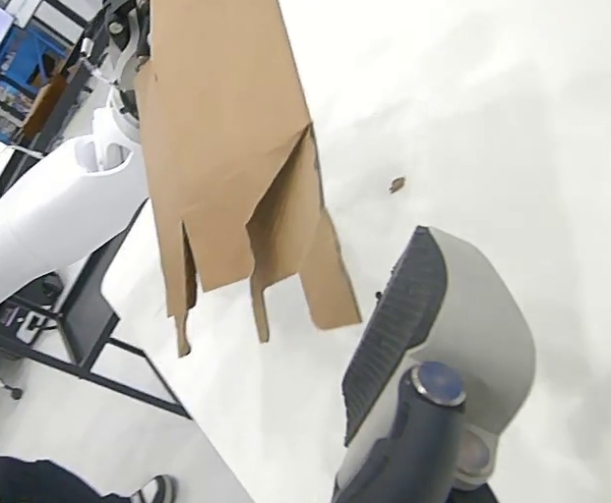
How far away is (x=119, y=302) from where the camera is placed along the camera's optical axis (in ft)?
1.960

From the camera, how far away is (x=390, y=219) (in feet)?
1.191

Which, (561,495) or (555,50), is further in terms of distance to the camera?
(555,50)

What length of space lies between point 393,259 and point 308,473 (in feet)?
0.480

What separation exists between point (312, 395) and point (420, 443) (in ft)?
0.900

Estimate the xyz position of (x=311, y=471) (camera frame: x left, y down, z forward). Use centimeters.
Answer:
(-0.2, 13.8, 31.8)

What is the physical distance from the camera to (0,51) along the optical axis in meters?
2.605

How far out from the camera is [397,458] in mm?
77

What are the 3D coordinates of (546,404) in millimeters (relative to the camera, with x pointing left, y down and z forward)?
(-108, 71, 254)

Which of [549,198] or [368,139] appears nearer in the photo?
[549,198]

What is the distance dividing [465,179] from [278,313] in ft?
0.555

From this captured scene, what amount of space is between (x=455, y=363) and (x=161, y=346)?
0.442m

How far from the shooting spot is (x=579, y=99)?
1.005 feet

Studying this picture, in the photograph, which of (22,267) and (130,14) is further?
(22,267)

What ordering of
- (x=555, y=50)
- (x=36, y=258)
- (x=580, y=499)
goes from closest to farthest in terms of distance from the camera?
1. (x=580, y=499)
2. (x=555, y=50)
3. (x=36, y=258)

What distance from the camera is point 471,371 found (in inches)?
3.56

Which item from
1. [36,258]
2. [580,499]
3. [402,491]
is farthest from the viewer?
[36,258]

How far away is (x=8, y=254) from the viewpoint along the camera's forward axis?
0.378 metres

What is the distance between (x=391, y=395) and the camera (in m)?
0.084

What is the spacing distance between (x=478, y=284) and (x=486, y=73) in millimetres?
308

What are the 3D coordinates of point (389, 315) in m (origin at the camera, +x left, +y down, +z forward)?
(-0.015, 0.013, 0.100)

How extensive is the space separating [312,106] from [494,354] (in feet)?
1.402

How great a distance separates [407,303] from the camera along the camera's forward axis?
9.7cm
